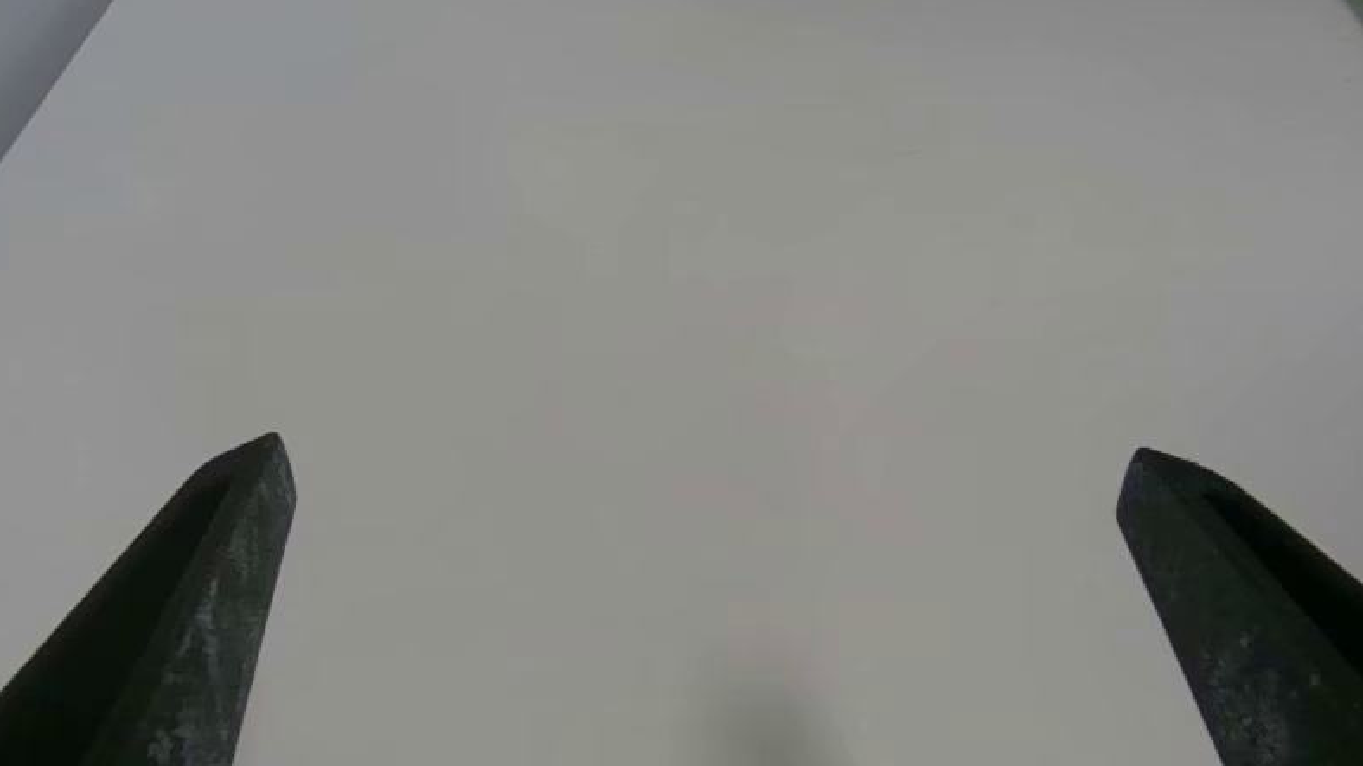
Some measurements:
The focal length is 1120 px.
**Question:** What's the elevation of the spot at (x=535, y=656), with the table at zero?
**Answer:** 0.0 centimeters.

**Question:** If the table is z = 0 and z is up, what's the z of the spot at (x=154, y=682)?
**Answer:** 11.0 centimeters.

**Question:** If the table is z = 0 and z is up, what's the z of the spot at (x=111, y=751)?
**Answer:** 11.3 centimeters.

